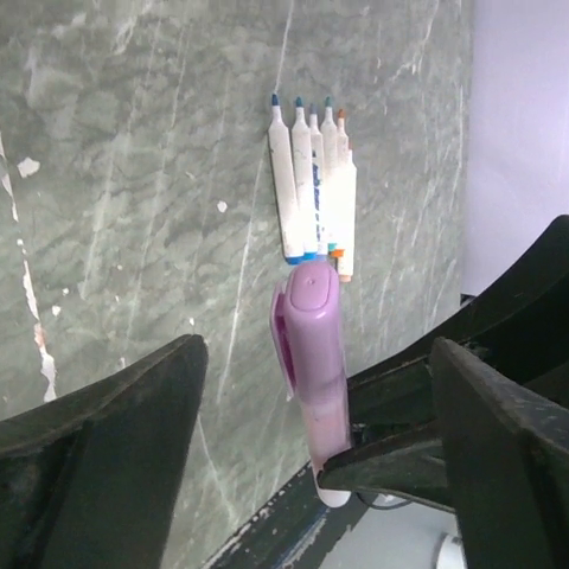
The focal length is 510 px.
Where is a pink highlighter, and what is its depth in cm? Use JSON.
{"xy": [306, 319], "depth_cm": 13.0}
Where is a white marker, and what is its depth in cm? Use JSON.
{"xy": [288, 208], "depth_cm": 34.3}
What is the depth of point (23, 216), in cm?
20.2
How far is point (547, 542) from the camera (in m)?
0.07
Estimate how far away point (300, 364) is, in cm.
14.2
